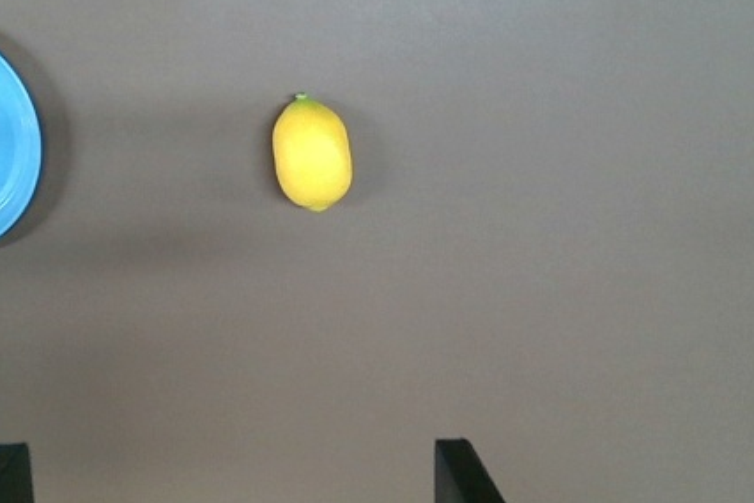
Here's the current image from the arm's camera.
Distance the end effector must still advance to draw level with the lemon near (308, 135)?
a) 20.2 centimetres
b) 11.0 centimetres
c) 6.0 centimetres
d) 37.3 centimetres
d)
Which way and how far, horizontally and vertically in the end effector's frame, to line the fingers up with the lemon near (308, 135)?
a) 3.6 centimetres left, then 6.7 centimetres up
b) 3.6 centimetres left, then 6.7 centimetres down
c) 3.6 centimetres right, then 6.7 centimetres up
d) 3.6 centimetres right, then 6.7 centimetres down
c)
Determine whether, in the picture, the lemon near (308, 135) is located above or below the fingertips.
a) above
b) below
a)
